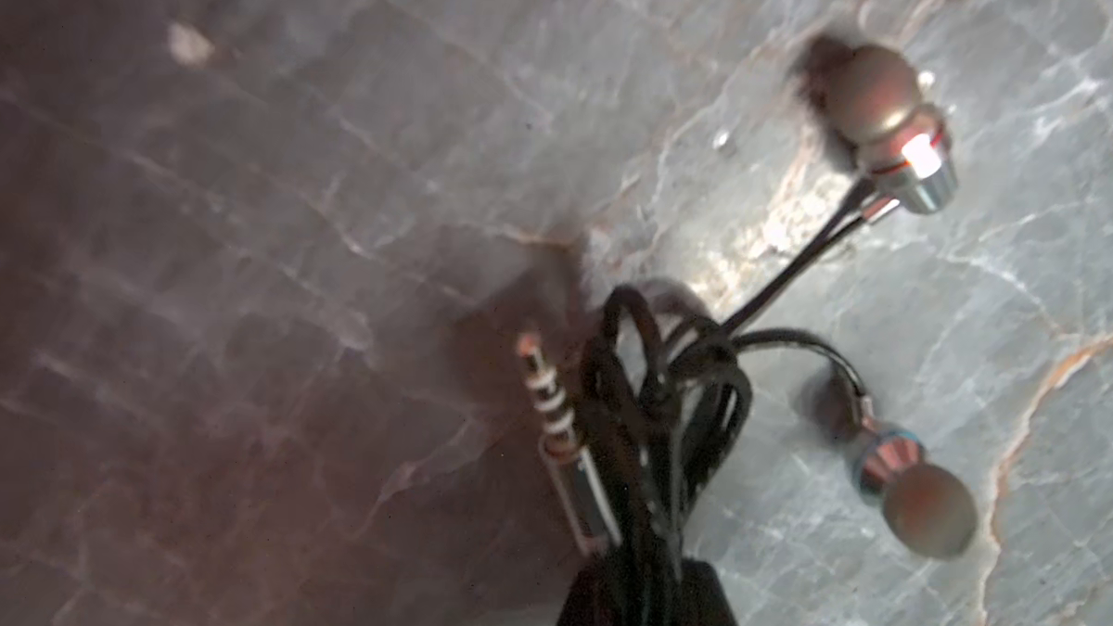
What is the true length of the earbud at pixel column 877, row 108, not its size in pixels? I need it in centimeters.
2.5
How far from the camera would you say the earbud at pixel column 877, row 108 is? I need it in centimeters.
8.5
